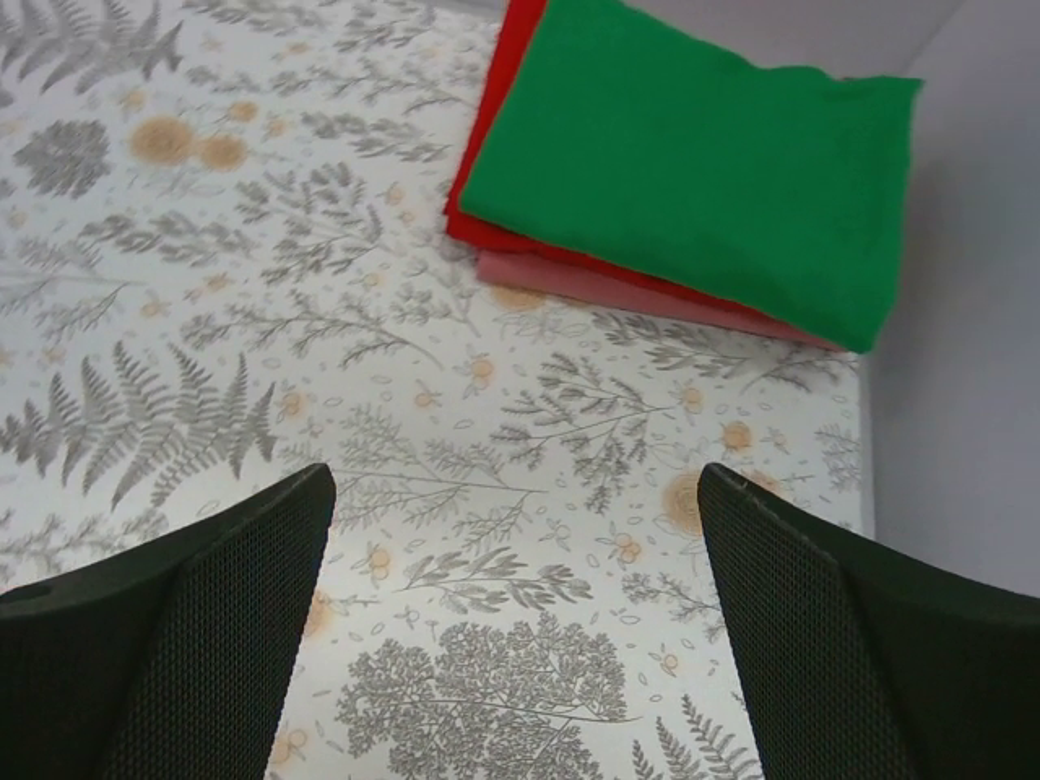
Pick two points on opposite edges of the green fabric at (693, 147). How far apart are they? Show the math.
Actual size ≈ 24.9 cm
Opposite edges: (514, 85), (900, 220)
Size in pixels = √((900 − 514)² + (220 − 85)²) = 409 px
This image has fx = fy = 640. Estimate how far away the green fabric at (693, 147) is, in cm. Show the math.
Distance = focal length × actual size ÷ size in pixels = 640 × 24.9 ÷ 409 = 39.0 cm
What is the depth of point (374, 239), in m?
0.427
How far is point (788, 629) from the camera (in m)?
0.100
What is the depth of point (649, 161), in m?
0.383
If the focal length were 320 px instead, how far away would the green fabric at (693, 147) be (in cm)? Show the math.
Distance = focal length × actual size ÷ size in pixels = 320 × 24.9 ÷ 409 = 19.5 cm
